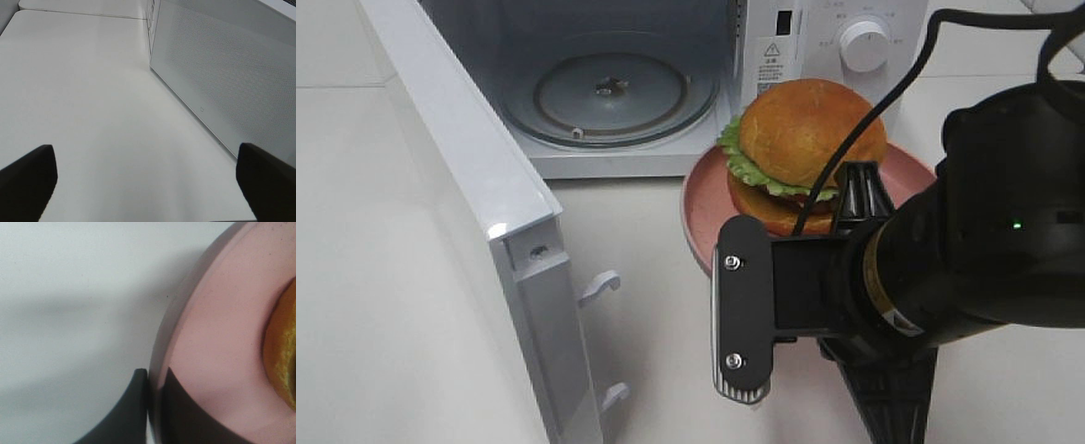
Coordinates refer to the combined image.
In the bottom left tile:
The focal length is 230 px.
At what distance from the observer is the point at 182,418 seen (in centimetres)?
7.2

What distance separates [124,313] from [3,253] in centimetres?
9.6

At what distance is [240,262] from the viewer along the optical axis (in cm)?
11.6

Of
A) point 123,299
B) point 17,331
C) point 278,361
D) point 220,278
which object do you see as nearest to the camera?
point 220,278

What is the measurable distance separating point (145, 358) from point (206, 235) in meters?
0.131

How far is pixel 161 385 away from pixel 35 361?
123mm

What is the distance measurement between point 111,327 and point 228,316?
4.10 inches

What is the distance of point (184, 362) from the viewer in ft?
0.407

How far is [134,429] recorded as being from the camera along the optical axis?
6.6 centimetres

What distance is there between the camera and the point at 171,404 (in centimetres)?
8.1

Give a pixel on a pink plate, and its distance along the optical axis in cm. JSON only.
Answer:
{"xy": [218, 315], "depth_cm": 12.4}

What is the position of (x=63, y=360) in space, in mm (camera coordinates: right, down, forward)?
(-68, 29, 187)

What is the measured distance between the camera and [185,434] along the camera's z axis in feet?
0.204

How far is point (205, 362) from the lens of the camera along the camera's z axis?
131 mm

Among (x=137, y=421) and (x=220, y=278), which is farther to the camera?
(x=220, y=278)

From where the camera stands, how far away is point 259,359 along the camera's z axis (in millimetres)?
148

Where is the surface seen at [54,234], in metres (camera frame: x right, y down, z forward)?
(-0.065, -0.062, 0.162)

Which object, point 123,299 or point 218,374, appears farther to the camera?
point 123,299
